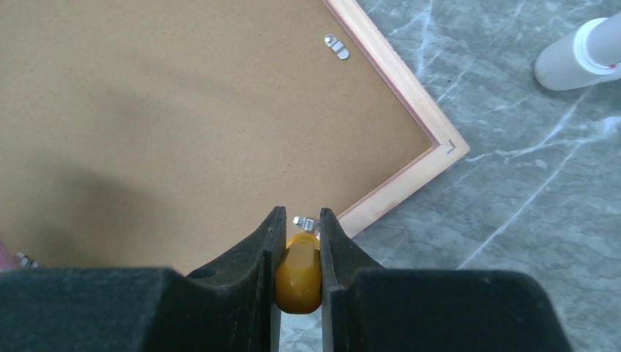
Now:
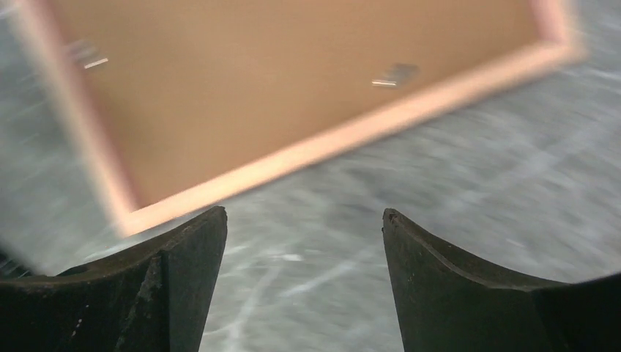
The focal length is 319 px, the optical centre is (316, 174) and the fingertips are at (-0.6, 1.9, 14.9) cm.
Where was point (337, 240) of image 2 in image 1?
out of view
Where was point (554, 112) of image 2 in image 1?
[474, 200]
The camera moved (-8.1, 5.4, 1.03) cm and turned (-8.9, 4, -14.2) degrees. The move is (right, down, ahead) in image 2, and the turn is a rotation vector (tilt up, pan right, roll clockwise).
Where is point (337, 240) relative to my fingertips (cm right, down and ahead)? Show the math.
Match in image 1: out of view, so can't triangulate
Estimated depth ≈ 24.3 cm
Right of the camera = (x - centre x) * depth / focal length = (337 - 316) * 24.3 / 319 = 1.6 cm
Down from the camera = (y - centre y) * depth / focal length = (240 - 174) * 24.3 / 319 = 5.0 cm
Offset = (right, down, depth) - fingertips = (1.6, 5.0, 24.3) - (-0.6, 1.9, 14.9) = (2.2, 3.1, 9.4) cm
If I closed now, would that point be between the fingertips? no
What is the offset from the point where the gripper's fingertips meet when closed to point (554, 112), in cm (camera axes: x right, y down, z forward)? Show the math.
Match in image 1: (474, 200)
Lens distortion: small
Corrected for the turn = (474, 200) rotated by (8.9, -4, 14.2) degrees = (441, 185)
Parallax in x = 441 - 554 = -113 px
Pixels from centre = 441 - 316 = 125 px
Depth = (focal length * move right - pixels from centre * move ahead) / parallax = (319 * (-8.1) - 125 * 1.03) / (-113) = (-2583.9 - 128.75) / (-113) = -2712.65 / (-113) = 24.0 cm
Right of the camera ≈ 18.2 cm
Down from the camera ≈ -4.7 cm
Offset = (right, down, depth) - fingertips = (18.2, -4.7, 24.0) - (-0.6, 1.9, 14.9) = (18.8, -6.6, 9.1) cm
If I closed now, would that point be between the fingertips? no
